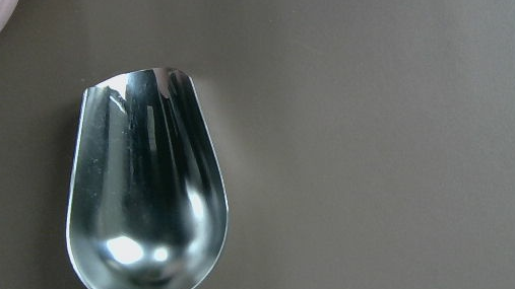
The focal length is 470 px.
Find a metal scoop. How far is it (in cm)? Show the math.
Location: (144, 192)
Endpoints: (67, 210), (228, 210)
Size in the image = 228 - 67 = 161 px
True size ≈ 9.7 cm
Depth = focal length · true size / size in the image = 470 · 9.7 / 161 = 28.3 cm
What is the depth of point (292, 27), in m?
0.320
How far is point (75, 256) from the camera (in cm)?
28.0
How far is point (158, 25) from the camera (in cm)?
32.0
